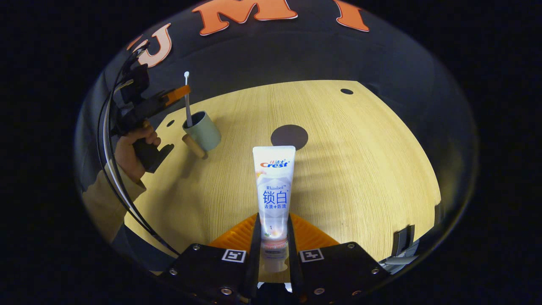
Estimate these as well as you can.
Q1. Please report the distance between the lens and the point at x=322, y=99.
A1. about 40 centimetres

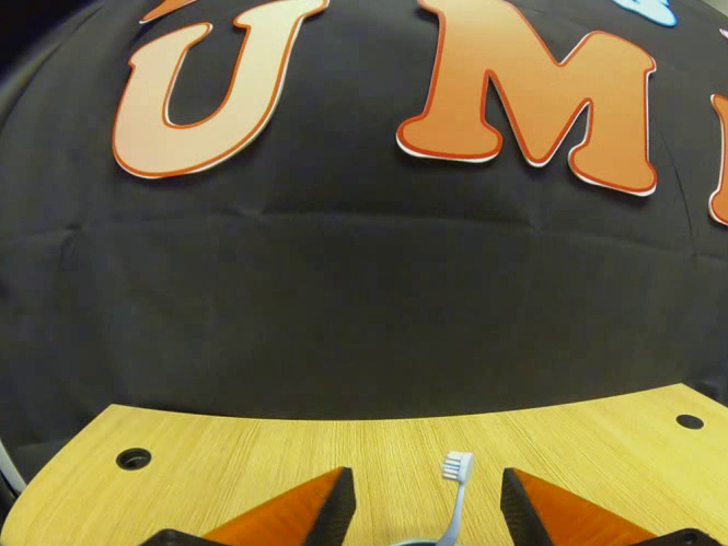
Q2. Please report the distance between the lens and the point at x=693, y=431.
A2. about 28 centimetres

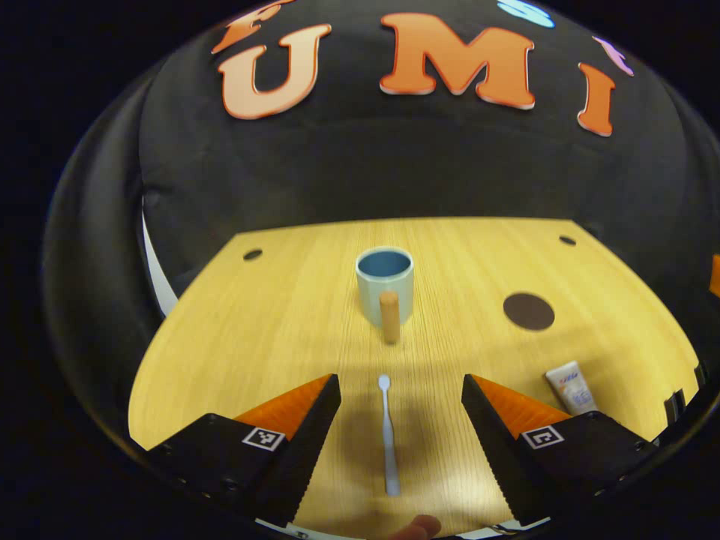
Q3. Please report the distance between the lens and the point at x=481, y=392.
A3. about 11 centimetres

